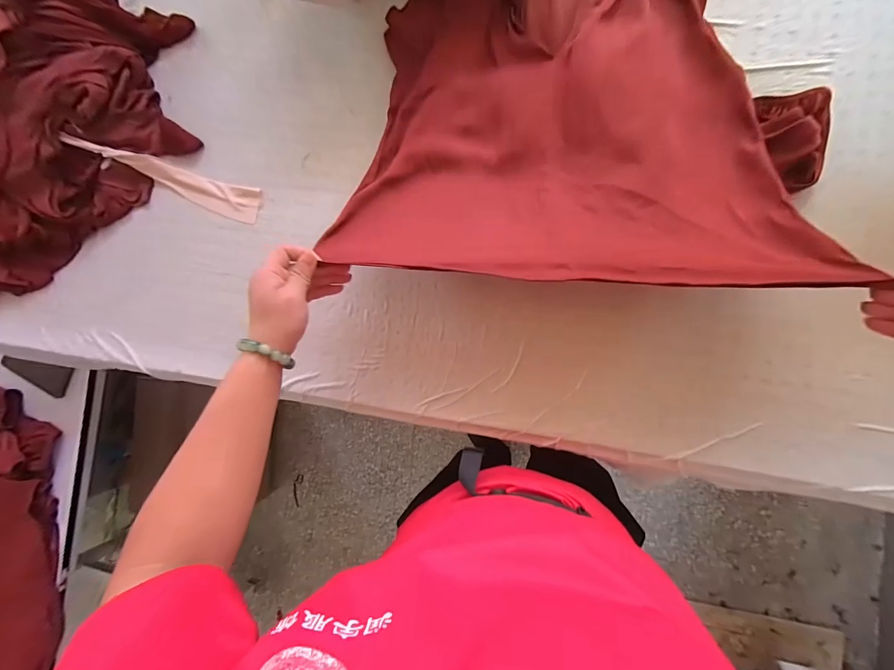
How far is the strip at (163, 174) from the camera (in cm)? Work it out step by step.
Edges: (61, 141), (262, 204)
Real span ≈ 33.8 cm
Span in the image = √((262 - 61)² + (204 - 141)²) = 211 px
Focal length ≈ 380 px
Depth = focal length × real span / span in the image = 380 × 33.8 / 211 = 60.9 cm
